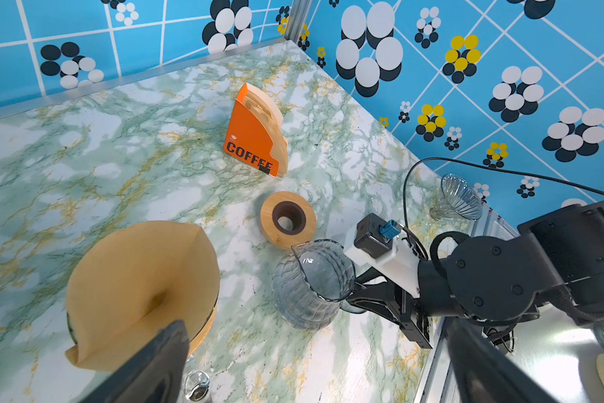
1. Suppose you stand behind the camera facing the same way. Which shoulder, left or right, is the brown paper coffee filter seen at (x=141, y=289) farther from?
Right
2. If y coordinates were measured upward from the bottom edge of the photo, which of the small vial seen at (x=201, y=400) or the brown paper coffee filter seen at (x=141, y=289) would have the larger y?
The brown paper coffee filter
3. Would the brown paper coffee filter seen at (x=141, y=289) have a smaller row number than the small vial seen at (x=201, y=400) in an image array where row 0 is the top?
Yes
